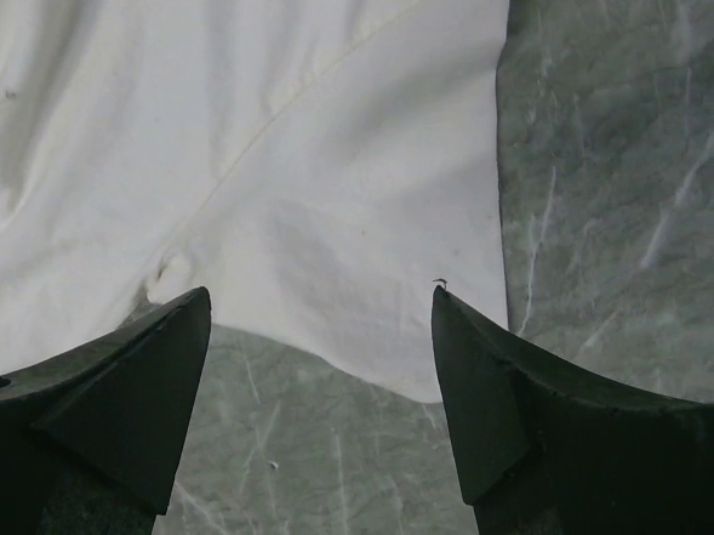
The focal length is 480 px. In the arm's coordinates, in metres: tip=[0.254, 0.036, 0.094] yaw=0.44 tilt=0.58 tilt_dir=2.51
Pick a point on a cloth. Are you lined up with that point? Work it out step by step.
Cloth: pixel (257, 127)
Spot straight below the gripper: (381, 217)
Error right in the image ≈ -0.061 m
Error up in the image ≈ 0.039 m
Image right, in the arm's axes = (cos(yaw), sin(yaw)) = (cos(0.44), sin(0.44)) = (0.905, 0.426)
Image up, in the arm's axes = (-sin(yaw), cos(yaw)) = (-0.426, 0.905)
Move = error right * image right + error up * image up = -0.061 * (0.905, 0.426) + 0.039 * (-0.426, 0.905) = (-0.072, 0.009) m
Target = tip + move = (0.254, 0.036) + (-0.072, 0.009) = (0.182, 0.045) m
Distance to move = sqrt((-0.072)^2 + 0.009^2) = 0.073 m
Lined up (within 0.02 m)? 0.073 >= 0.02, so no
